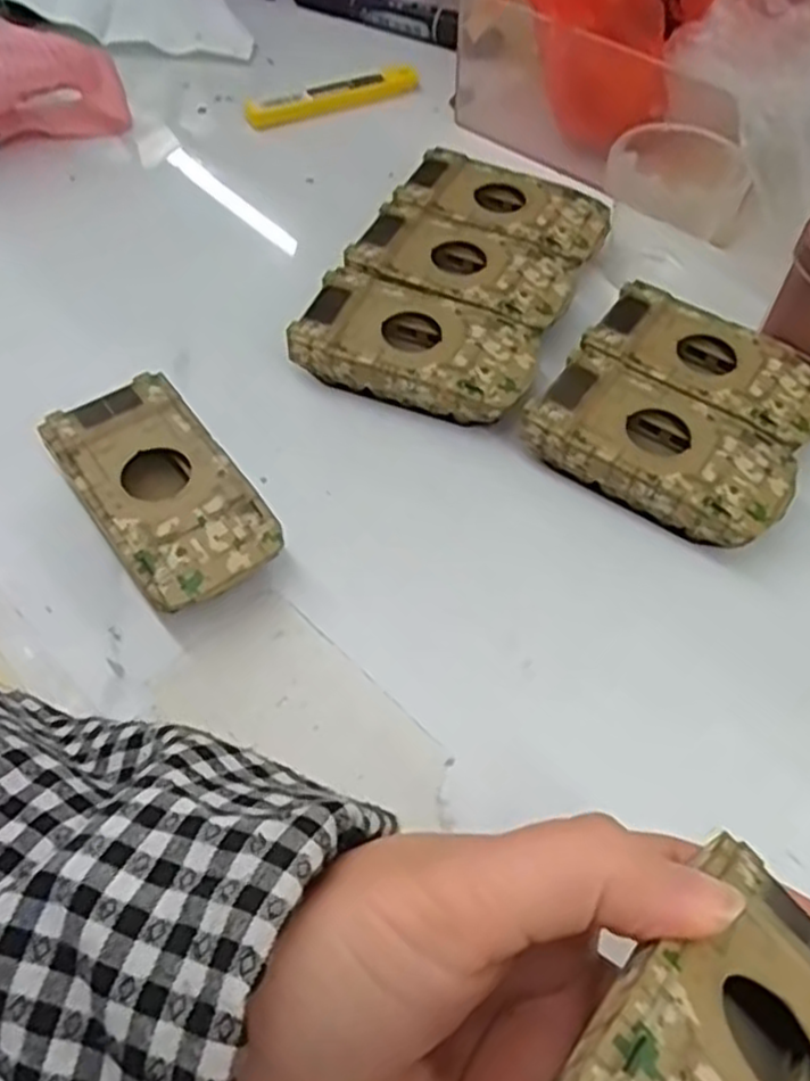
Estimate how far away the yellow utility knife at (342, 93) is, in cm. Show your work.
Opposite edges: (246, 118), (418, 76)
True span across the view ≈ 10.1 cm
Span in the image = √((418 - 246)² + (118 - 76)²) = 177 px
Focal length ≈ 860 px
Distance from the camera = focal length × true span / span in the image = 860 × 10.1 / 177 = 49.1 cm
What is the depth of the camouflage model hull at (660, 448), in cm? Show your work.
Opposite edges: (545, 391), (784, 516)
True span across the view ≈ 10.3 cm
Span in the image = √((784 - 545)² + (516 - 391)²) = 270 px
Distance from the camera = focal length × true span / span in the image = 860 × 10.3 / 270 = 32.8 cm
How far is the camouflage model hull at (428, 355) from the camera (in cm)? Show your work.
Opposite edges: (302, 316), (530, 386)
True span across the view ≈ 10.0 cm
Span in the image = √((530 - 302)² + (386 - 316)²) = 239 px
Distance from the camera = focal length × true span / span in the image = 860 × 10.0 / 239 = 36.0 cm
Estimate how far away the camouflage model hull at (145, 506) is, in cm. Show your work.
Opposite edges: (97, 397), (231, 587)
True span across the view ≈ 8.4 cm
Span in the image = √((231 - 97)² + (587 - 397)²) = 232 px
Distance from the camera = focal length × true span / span in the image = 860 × 8.4 / 232 = 31.1 cm
